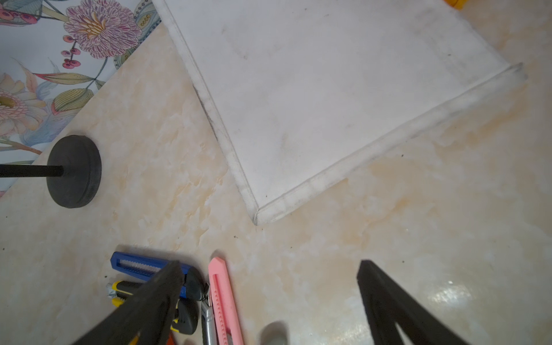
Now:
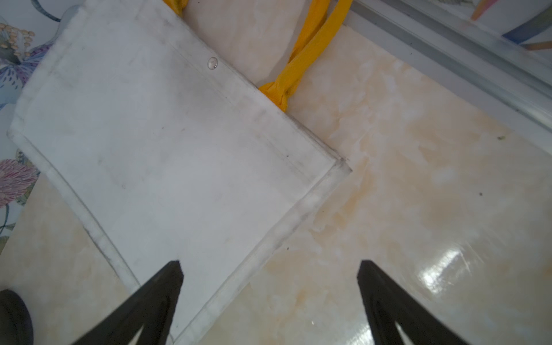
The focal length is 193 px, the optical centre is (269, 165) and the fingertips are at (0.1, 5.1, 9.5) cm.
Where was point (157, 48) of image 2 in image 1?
out of view
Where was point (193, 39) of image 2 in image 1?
out of view
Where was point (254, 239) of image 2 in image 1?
[383, 128]
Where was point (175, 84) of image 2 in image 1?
out of view
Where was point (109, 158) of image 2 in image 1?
[235, 28]
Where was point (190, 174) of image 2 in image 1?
[324, 58]
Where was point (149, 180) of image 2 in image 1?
[275, 56]
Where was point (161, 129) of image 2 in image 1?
[303, 10]
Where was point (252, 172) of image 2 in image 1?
[399, 66]
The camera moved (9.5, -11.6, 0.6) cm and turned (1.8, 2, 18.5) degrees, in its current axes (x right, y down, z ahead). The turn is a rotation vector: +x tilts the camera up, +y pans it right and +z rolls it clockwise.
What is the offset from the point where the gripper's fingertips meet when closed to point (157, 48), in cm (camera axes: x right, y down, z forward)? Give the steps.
Match in image 1: out of view, so can't triangulate
Depth ≈ 20.6 cm
Right of the camera ≈ -11.9 cm
Down from the camera ≈ -11.7 cm
Offset = (right, down, depth) − fingertips = (-11.9, -11.7, 20.6) − (0.1, 5.1, 9.5) = (-12.0, -16.8, 11.1) cm
Would closing now pinch that exact spot? no
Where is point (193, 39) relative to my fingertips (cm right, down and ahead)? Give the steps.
Match in image 1: out of view, so can't triangulate
Depth ≈ 19.7 cm
Right of the camera ≈ -7.7 cm
Down from the camera ≈ -12.0 cm
Offset = (right, down, depth) − fingertips = (-7.7, -12.0, 19.7) − (0.1, 5.1, 9.5) = (-7.8, -17.1, 10.2) cm
Would closing now pinch that exact spot? no
